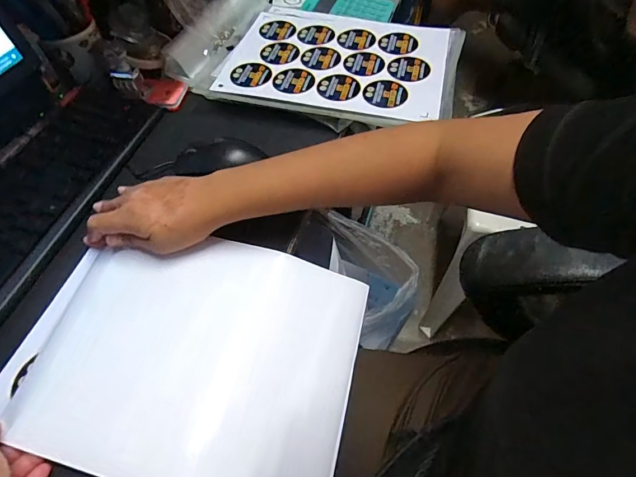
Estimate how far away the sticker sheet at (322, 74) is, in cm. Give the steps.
Edges: (227, 55), (455, 83)
Physical size ≈ 32.5 cm
Apparent size = √((455 − 227)² + (83 − 55)²) = 230 px
Focal length ≈ 390 px
Distance = focal length × physical size ÷ apparent size = 390 × 32.5 ÷ 230 = 55.1 cm
